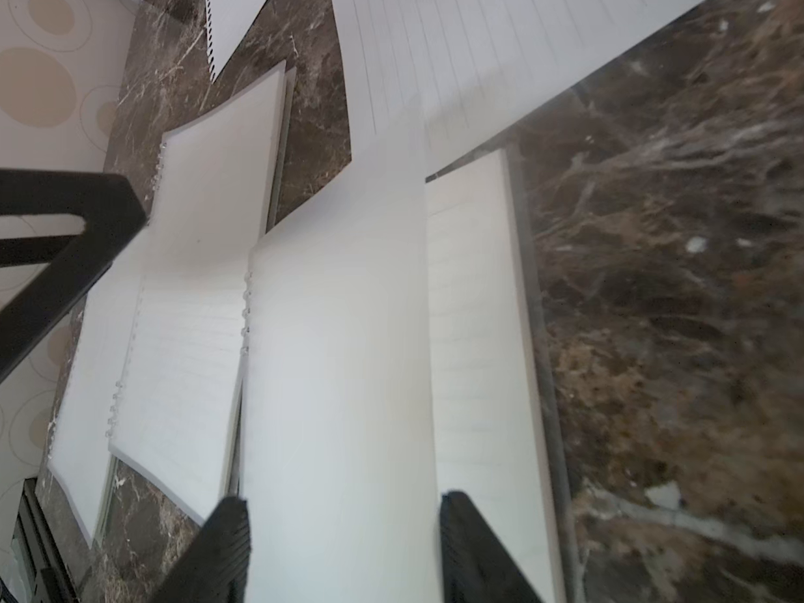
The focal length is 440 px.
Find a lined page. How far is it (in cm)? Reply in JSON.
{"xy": [485, 404], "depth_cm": 14.0}
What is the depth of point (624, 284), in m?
0.120
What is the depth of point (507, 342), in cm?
13.9
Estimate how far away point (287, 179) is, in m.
0.258
